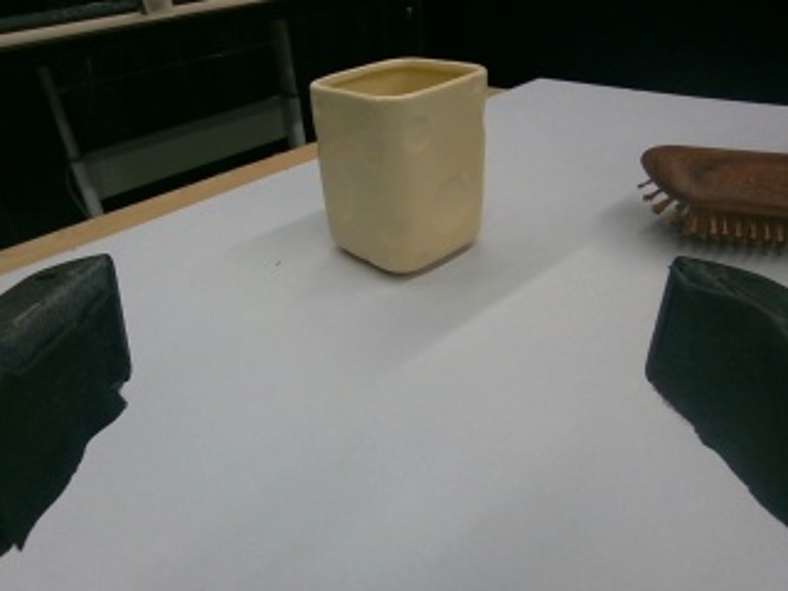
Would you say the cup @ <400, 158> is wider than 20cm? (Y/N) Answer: N
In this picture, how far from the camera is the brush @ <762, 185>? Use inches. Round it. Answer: around 12in
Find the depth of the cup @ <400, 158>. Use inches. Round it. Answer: around 11in
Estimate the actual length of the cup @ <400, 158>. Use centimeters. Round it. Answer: around 14cm
